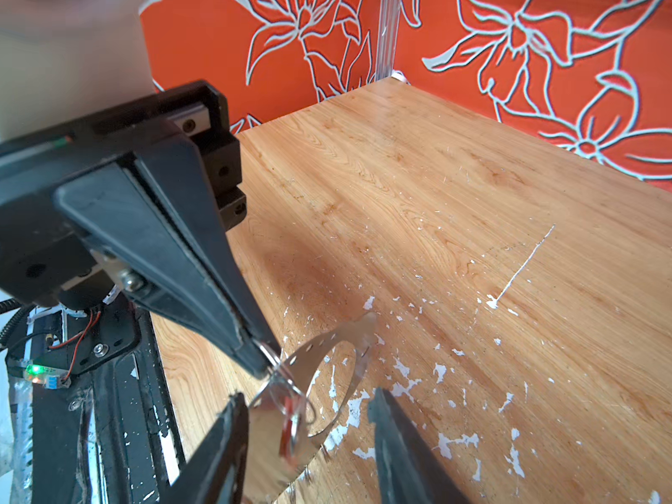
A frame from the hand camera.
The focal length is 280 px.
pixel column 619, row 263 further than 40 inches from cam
no
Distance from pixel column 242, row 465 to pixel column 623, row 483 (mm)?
317 millimeters
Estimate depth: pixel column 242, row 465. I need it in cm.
8.6 centimeters
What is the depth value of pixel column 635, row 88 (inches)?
18.4 inches
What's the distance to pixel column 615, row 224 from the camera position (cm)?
42.3 centimeters
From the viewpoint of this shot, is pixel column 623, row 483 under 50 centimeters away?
yes
